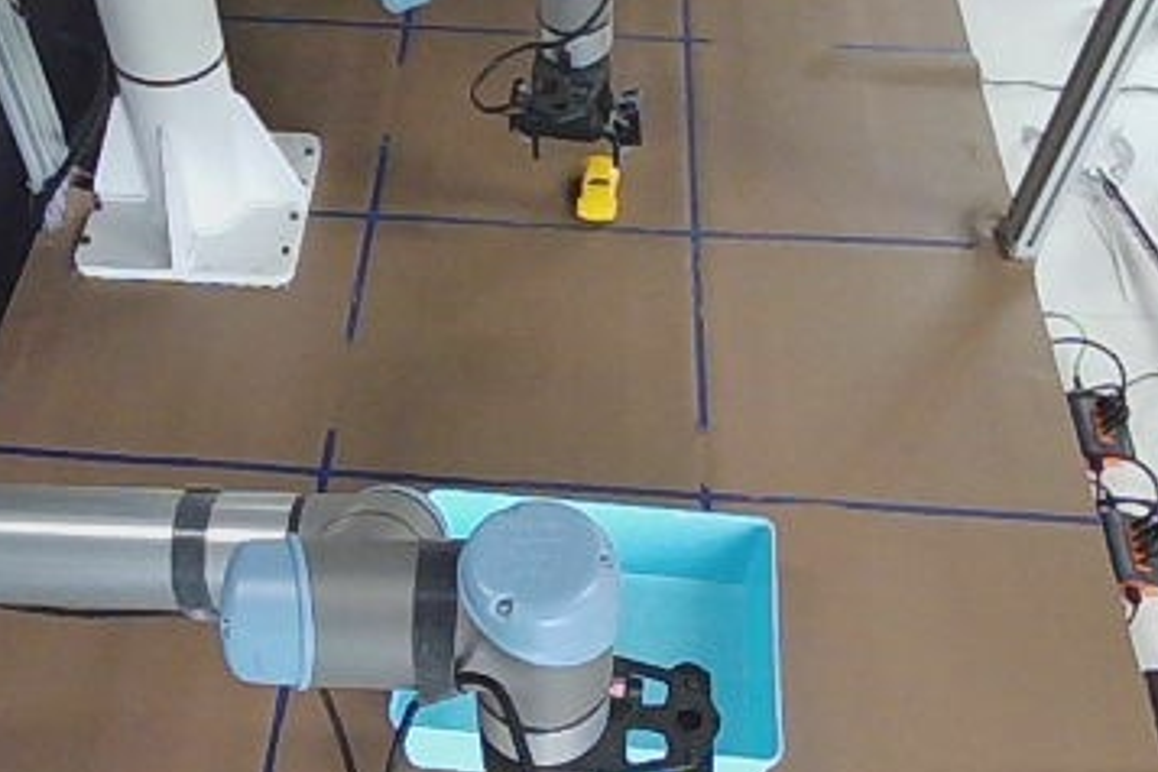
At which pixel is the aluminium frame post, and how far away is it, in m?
(1104, 89), 1.245 m
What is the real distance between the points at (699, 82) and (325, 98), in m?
0.51
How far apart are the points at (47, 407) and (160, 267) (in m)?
0.23
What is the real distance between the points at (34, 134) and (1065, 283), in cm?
129.9
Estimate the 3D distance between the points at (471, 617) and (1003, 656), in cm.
75.8
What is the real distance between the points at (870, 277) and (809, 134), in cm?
27.1
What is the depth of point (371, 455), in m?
1.27
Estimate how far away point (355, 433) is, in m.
1.28
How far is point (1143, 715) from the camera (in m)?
1.10
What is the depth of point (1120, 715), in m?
1.09
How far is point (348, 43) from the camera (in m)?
1.69
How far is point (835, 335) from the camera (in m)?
1.37
